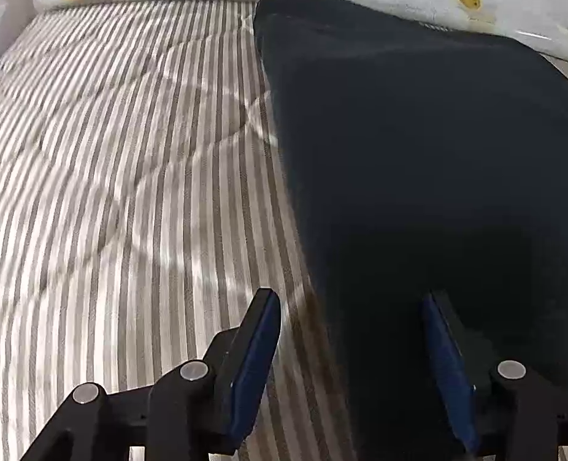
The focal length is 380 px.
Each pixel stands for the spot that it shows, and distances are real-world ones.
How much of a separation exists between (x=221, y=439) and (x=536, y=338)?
0.129m

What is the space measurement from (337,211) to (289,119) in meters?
0.060

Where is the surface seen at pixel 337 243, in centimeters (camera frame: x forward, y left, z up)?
(14.7, -2.1, -0.5)

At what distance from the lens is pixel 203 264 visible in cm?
17.9

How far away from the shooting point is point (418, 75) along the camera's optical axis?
204mm

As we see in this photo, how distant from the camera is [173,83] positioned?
0.255 meters

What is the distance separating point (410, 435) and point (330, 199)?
0.099 metres

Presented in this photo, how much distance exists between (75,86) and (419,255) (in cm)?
26.7

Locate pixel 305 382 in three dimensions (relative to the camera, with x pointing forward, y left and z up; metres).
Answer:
(0.151, -0.007, -0.065)

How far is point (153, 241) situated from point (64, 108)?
139 millimetres

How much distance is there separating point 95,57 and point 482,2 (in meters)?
0.470

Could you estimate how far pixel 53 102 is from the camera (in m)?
0.231

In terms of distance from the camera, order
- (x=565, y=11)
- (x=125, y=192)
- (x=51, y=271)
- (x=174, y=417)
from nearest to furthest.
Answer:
(x=174, y=417)
(x=51, y=271)
(x=125, y=192)
(x=565, y=11)

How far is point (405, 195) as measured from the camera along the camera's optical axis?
15.7 centimetres

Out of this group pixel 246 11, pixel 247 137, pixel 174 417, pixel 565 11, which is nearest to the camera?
pixel 174 417

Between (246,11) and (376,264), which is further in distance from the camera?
(246,11)

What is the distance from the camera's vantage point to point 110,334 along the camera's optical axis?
153 mm

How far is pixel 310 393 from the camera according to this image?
0.487 ft

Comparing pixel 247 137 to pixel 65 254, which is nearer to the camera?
pixel 65 254

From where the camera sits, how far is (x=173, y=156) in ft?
0.705

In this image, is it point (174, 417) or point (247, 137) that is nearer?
point (174, 417)

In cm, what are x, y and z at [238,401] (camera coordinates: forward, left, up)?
(7.6, 1.1, -3.7)

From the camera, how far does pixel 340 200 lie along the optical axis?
0.512 feet
